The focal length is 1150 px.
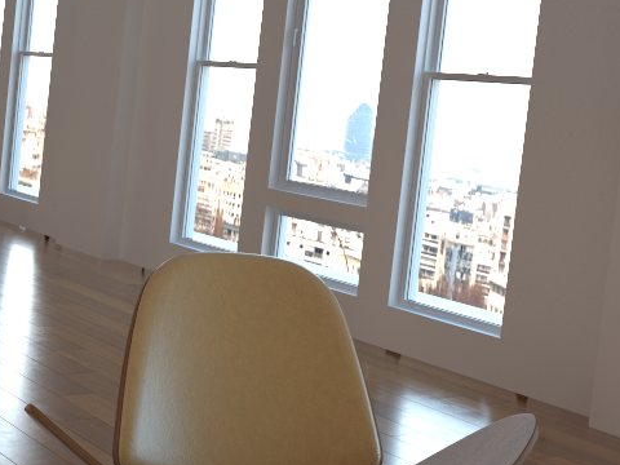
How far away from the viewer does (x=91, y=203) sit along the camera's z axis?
7.69 metres

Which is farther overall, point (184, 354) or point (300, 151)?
point (300, 151)

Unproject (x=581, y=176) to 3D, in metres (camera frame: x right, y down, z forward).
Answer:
(1.10, -0.23, 4.59)

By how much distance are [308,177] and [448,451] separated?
155 inches

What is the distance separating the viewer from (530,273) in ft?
15.8

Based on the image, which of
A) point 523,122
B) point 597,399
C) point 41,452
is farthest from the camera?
point 523,122

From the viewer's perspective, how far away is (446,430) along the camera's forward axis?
4.11m

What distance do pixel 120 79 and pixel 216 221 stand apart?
1284 mm

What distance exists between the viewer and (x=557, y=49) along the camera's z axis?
186 inches

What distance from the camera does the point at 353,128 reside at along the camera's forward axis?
5873 millimetres

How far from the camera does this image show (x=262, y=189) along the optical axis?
6.36 meters

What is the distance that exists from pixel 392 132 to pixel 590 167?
4.03 feet

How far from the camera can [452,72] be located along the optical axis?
5363mm

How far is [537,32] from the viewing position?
4.80m

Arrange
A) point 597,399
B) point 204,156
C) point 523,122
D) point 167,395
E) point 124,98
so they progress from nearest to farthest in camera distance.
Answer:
point 167,395 < point 597,399 < point 523,122 < point 204,156 < point 124,98

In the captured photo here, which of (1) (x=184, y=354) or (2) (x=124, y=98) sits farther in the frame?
(2) (x=124, y=98)

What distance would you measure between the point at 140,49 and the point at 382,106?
2.48 metres

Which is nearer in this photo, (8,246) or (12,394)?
(12,394)

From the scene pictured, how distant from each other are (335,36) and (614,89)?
6.33 feet

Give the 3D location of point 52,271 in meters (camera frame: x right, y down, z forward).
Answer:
(-1.51, 0.23, 6.80)

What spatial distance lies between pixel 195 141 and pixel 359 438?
484 centimetres

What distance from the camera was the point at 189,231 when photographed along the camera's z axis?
7098mm

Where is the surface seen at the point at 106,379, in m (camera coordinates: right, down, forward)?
(-0.76, 0.55, 4.36)
